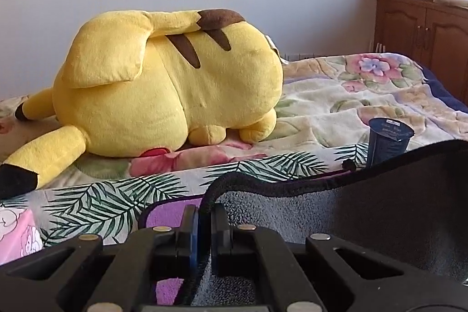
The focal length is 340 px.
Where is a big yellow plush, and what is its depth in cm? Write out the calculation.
Location: (168, 96)
Endpoints: (108, 11), (140, 156)
Size in the image = sqrt((140 - 108)^2 + (156 - 11)^2) = 148 px
True size: about 22.2 cm
Distance = focal length * true size / size in the image = 340 * 22.2 / 148 = 51.0 cm
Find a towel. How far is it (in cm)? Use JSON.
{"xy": [376, 219], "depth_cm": 18.8}
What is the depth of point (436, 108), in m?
0.685
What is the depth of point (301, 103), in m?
0.682
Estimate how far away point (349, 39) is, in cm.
165.1
